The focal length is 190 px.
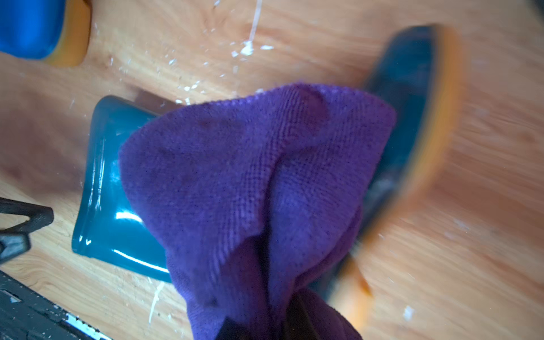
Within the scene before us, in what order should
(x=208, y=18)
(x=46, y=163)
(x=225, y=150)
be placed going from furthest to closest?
1. (x=46, y=163)
2. (x=208, y=18)
3. (x=225, y=150)

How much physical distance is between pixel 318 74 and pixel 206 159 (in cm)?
16.2

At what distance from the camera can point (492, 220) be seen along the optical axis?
0.18m

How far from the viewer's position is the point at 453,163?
0.598ft

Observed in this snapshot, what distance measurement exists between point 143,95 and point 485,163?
1.157 feet

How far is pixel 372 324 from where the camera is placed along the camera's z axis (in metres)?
0.19

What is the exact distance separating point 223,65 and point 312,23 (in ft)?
0.32

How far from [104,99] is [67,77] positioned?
9.1 centimetres

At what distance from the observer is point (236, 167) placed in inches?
2.89

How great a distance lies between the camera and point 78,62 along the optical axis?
0.22m

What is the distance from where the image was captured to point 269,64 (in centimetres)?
19.8

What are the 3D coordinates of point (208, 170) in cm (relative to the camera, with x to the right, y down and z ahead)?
(-2.4, 0.1, 7.6)

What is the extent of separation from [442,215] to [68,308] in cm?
42.9

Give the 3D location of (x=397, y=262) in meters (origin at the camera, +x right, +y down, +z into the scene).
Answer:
(0.130, 0.088, 0.189)

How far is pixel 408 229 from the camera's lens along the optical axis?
0.19m

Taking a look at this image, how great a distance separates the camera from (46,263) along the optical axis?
23.1 centimetres

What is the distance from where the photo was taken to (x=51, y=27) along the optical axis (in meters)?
0.18

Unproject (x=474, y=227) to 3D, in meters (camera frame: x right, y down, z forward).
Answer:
(0.198, 0.053, 0.182)

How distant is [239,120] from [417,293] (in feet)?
0.77

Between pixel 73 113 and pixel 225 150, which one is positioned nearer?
pixel 225 150

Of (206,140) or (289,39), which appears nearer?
(206,140)

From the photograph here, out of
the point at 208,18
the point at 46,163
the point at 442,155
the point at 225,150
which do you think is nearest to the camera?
the point at 225,150
